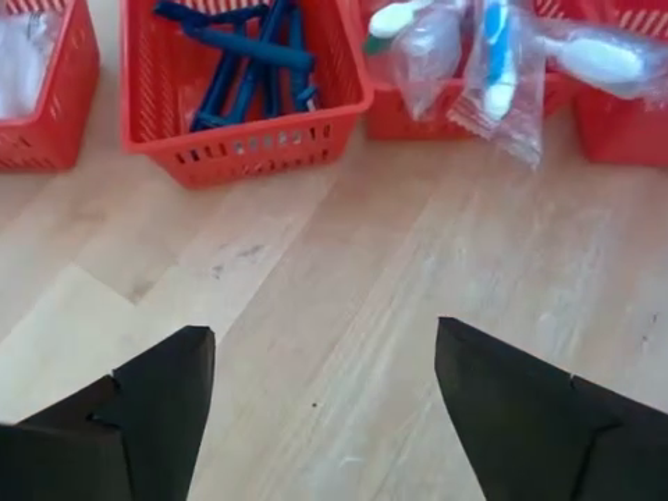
Question: How far does the hand need to go straight ahead to be even with the toothbrush @ (387,27), in centimeters? Round it.
Answer: 13

Question: Determine whether the toothbrush @ (387,27) is positioned to the right of the gripper in the frame.
Answer: yes

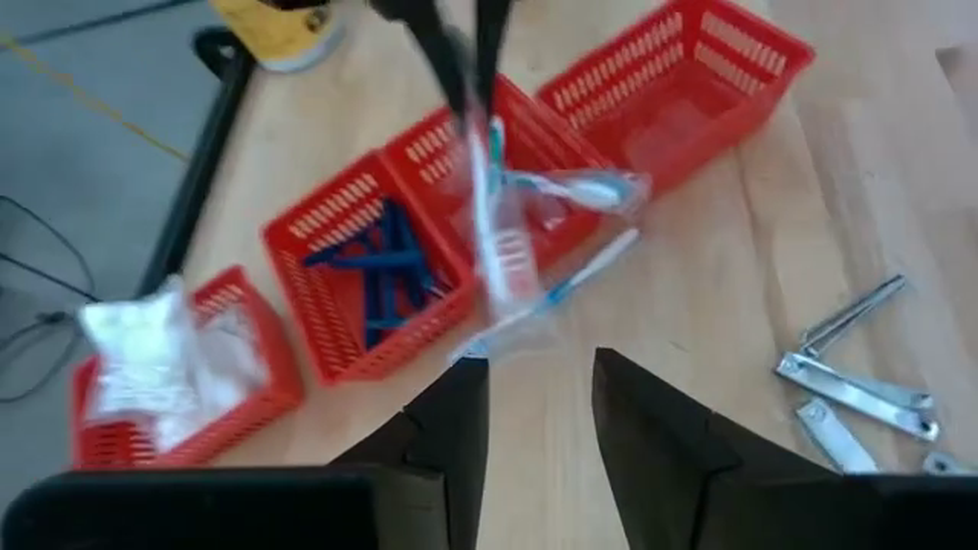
Question: How far does the hand need to go straight ahead to be even with the toothbrush @ (605,254), in centimeters? Round it.
Answer: 24

Question: Determine whether the toothbrush @ (605,254) is positioned to the right of the gripper in the frame.
Answer: yes

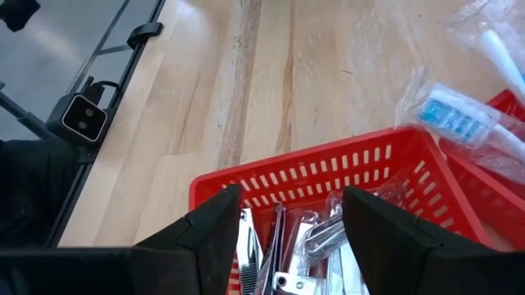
Question: How far does the hand need to go straight ahead to be even with the toothbrush @ (493,47), in centimeters? Round it.
Answer: 6

Question: Determine whether the toothbrush @ (493,47) is positioned to the right of the gripper in the frame.
Answer: yes

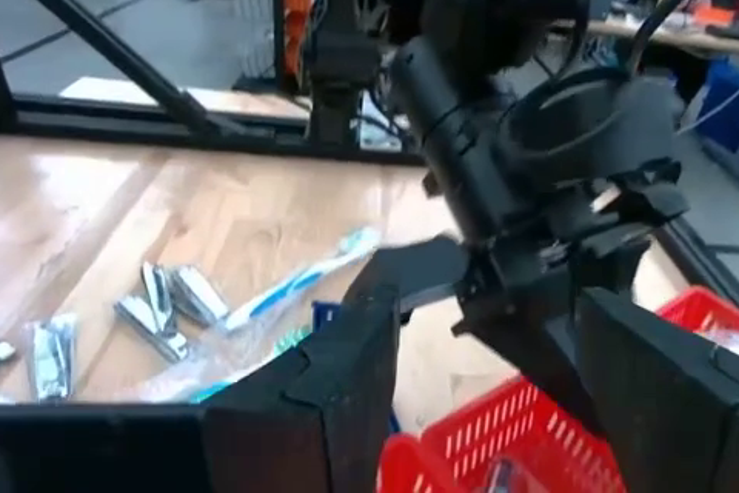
Question: How far does the hand need to go straight ahead to be even with the silvery nail clipper @ (53,333), in centimeters? Round it.
Answer: 18

Question: Determine whether the toothbrush @ (361,241) is positioned to the right of the gripper in the frame.
Answer: no

